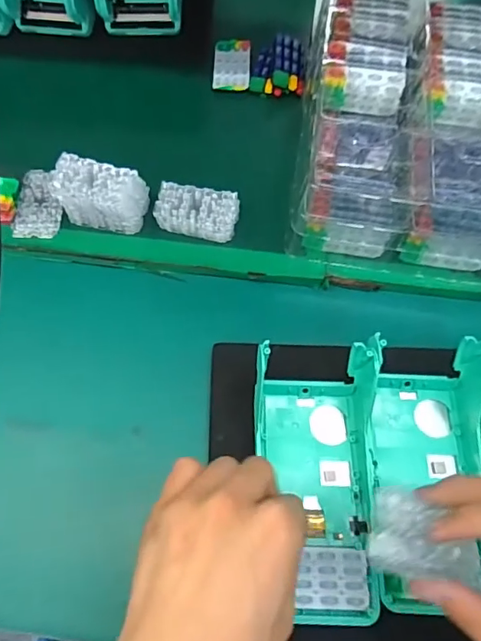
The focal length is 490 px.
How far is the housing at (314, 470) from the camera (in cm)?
33.0
